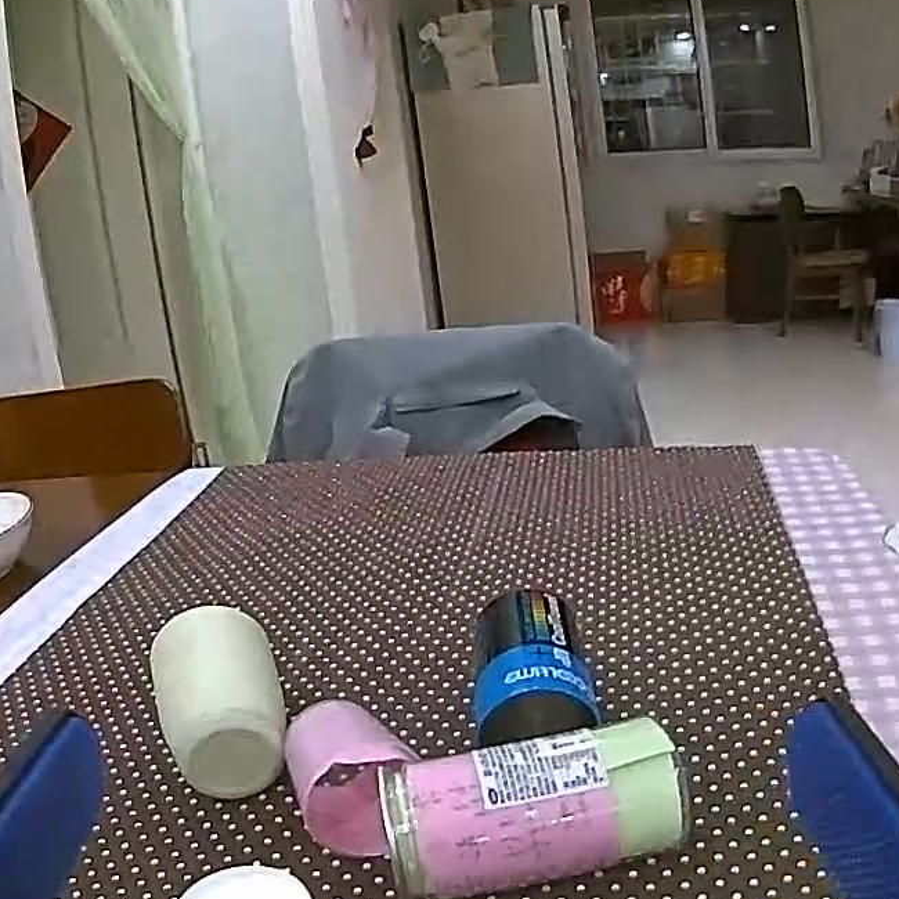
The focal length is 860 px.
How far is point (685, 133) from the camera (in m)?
4.70
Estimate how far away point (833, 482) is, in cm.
76.0
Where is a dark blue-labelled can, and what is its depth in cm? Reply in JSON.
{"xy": [537, 685], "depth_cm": 42.4}
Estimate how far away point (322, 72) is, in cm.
240.8
